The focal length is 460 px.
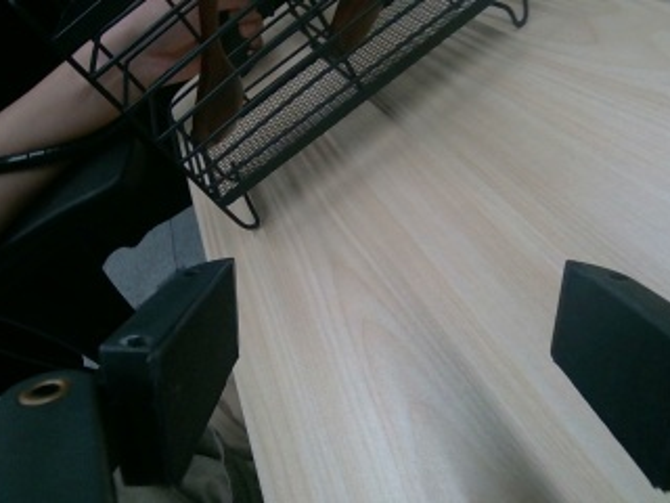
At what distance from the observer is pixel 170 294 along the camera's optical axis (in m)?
0.083

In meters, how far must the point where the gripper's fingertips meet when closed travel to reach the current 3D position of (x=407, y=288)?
0.082

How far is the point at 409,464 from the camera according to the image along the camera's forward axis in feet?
0.494

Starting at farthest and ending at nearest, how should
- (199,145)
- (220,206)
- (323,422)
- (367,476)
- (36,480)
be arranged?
(199,145), (220,206), (323,422), (367,476), (36,480)

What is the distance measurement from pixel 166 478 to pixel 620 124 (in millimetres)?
202

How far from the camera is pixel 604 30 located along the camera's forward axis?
218 millimetres

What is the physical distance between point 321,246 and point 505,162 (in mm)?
97

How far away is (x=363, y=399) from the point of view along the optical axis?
0.173 meters

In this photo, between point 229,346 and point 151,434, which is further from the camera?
point 229,346

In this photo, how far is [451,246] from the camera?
19.2 centimetres

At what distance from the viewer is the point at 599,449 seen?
12.6cm

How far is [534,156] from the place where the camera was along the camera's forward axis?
0.643ft

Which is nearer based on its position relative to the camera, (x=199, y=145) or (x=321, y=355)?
(x=321, y=355)

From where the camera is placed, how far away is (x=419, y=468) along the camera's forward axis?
14.8cm

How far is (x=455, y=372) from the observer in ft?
0.526

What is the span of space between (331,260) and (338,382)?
0.063 metres

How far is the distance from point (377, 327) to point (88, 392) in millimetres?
137

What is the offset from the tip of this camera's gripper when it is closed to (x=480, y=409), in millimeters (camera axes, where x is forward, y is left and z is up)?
(37, -35, -46)

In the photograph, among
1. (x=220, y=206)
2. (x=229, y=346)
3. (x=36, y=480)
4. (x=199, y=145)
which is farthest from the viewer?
(x=199, y=145)

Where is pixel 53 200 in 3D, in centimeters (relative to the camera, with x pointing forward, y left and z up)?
(35.3, 21.4, 3.9)

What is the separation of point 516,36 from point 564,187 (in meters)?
0.118

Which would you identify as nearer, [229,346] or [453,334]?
[229,346]

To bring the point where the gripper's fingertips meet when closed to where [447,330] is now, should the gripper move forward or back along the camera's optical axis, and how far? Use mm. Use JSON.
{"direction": "forward", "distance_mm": 59}

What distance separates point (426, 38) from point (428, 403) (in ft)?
0.588

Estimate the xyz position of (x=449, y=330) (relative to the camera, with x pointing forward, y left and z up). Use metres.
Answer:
(0.171, -0.043, -0.030)

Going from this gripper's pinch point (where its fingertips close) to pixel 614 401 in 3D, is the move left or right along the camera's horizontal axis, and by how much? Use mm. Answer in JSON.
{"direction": "right", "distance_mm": 37}

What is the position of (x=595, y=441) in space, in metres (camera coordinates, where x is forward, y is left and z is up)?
(0.127, -0.075, -0.054)
